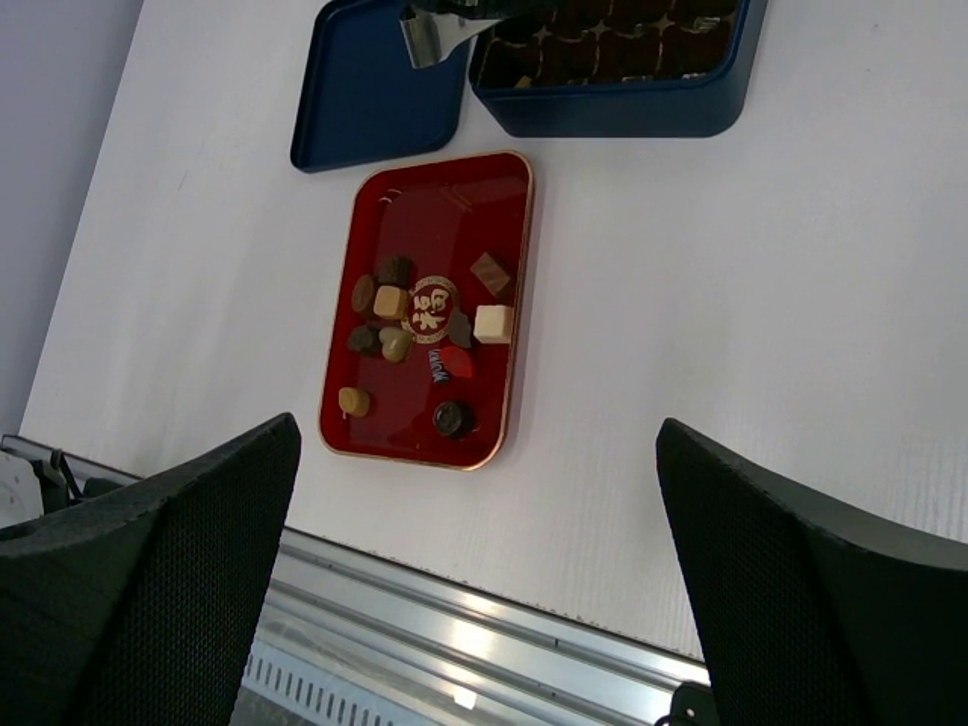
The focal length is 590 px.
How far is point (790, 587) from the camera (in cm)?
8.5
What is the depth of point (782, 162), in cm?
36.9
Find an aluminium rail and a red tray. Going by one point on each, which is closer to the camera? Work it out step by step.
Aluminium rail: pixel (499, 636), depth ≈ 39.2 cm
Red tray: pixel (409, 431), depth ≈ 45.5 cm
Comparison: 39.2 < 45.5
Closer to the camera: aluminium rail
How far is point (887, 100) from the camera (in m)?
0.349
